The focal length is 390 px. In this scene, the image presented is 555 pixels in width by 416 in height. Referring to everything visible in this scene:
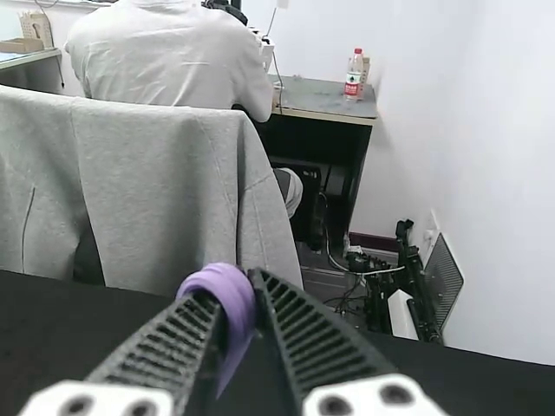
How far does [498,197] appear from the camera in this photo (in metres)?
1.05

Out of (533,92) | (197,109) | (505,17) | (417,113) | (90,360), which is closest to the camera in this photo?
(90,360)

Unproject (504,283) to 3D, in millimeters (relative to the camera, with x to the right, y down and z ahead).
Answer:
(563, 194, 952)

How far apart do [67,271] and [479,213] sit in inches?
42.22

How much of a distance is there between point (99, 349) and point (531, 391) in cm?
52.1

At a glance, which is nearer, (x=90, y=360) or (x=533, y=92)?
(x=90, y=360)

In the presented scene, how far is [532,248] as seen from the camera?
0.85m

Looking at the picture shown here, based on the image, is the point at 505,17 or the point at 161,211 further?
the point at 505,17

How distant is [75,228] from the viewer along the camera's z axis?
72.6 centimetres

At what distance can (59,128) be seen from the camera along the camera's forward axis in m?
0.65

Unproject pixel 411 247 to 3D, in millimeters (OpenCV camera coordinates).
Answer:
(603, 189, 1693)

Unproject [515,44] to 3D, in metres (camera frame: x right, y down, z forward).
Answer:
(0.667, -0.435, 1.071)

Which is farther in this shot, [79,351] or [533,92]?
[533,92]

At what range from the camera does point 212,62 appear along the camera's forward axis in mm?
887

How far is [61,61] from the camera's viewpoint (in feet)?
6.42

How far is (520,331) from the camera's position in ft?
2.79

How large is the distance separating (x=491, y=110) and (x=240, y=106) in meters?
0.74

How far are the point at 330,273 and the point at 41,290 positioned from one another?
1412 millimetres

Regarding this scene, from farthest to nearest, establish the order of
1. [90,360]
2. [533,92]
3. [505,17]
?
1. [505,17]
2. [533,92]
3. [90,360]

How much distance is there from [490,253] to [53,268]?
1.03 m

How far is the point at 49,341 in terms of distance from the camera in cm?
48.7

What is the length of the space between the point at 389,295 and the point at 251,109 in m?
0.95

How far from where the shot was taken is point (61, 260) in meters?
0.73
